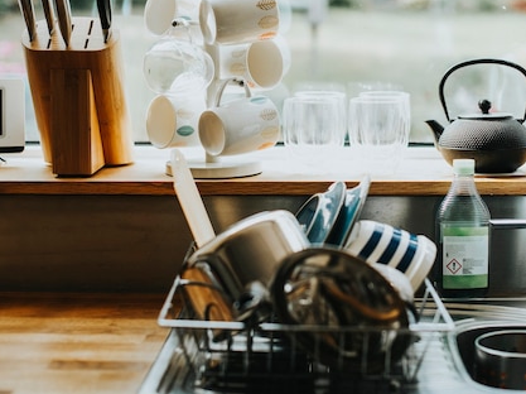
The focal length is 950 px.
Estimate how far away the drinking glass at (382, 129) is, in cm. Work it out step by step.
Edge pixels: (383, 92), (382, 175)
Physical size ≈ 15.6 cm
Size in pixels = sqrt((383 - 382)^2 + (175 - 92)^2) = 83 px
Distance = focal length * physical size / size in pixels = 950 * 15.6 / 83 = 178.6 cm
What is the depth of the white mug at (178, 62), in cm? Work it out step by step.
Edge pixels: (142, 66), (213, 66)
Physical size ≈ 13.1 cm
Size in pixels = 213 - 142 = 71 px
Distance = focal length * physical size / size in pixels = 950 * 13.1 / 71 = 175.3 cm
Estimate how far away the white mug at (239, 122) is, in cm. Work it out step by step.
Edge pixels: (197, 126), (280, 126)
Physical size ≈ 15.1 cm
Size in pixels = 280 - 197 = 83 px
Distance = focal length * physical size / size in pixels = 950 * 15.1 / 83 = 172.8 cm
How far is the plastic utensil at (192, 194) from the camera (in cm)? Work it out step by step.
Edge pixels: (171, 152), (207, 243)
Physical size ≈ 15.7 cm
Size in pixels = sqrt((207 - 171)^2 + (243 - 152)^2) = 98 px
Distance = focal length * physical size / size in pixels = 950 * 15.7 / 98 = 152.2 cm
